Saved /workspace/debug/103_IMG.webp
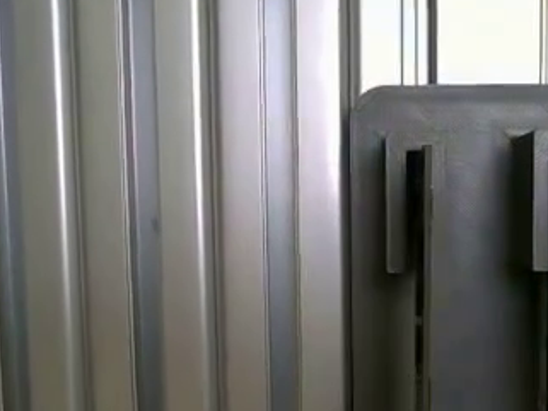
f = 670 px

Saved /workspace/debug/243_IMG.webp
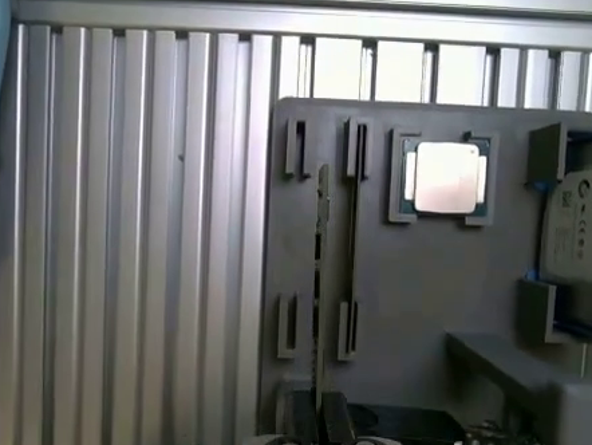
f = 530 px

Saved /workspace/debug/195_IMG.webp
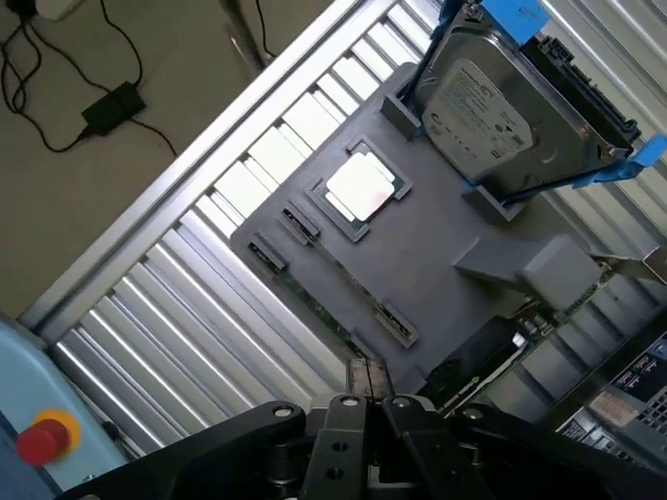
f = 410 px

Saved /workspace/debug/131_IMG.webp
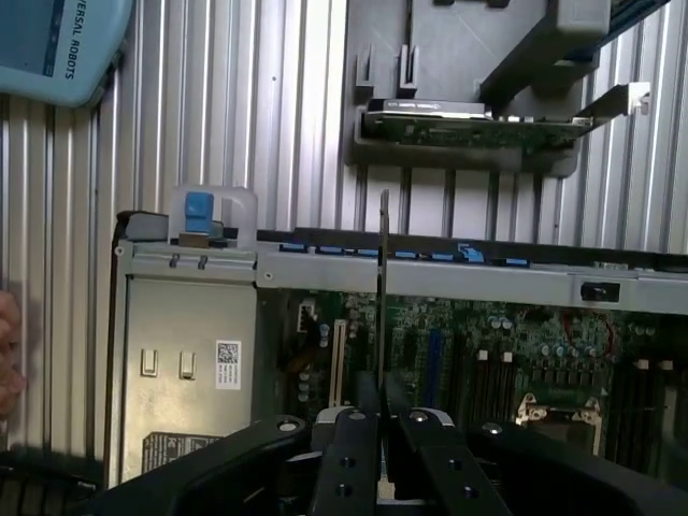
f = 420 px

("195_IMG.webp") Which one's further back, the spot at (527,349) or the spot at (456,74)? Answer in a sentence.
That's the spot at (527,349).

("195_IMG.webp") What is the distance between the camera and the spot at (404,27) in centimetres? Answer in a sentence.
It's 33.2 centimeters away.

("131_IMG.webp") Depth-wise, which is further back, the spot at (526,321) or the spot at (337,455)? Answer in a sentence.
The spot at (526,321) is more distant.

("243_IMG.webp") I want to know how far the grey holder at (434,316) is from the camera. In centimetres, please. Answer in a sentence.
I'd say 33.9 centimeters.

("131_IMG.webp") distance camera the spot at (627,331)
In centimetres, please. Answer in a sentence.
It's about 36.3 centimeters away.

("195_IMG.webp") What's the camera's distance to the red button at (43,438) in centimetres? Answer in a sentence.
The camera is 28.4 centimeters from the red button at (43,438).

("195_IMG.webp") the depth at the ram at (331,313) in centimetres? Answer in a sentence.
The depth is 33.3 centimeters.

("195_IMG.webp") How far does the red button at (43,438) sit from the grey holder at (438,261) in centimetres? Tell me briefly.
Roughly 31.6 centimeters in a straight line.

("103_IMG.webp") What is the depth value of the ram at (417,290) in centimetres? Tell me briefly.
About 17.9 centimeters from the camera.

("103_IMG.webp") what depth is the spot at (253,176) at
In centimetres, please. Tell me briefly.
Roughly 19.8 centimeters.

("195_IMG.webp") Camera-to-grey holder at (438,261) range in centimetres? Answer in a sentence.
The grey holder at (438,261) sits about 33.0 centimeters away.

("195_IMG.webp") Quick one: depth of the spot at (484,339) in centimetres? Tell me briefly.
28.6 centimeters or so.

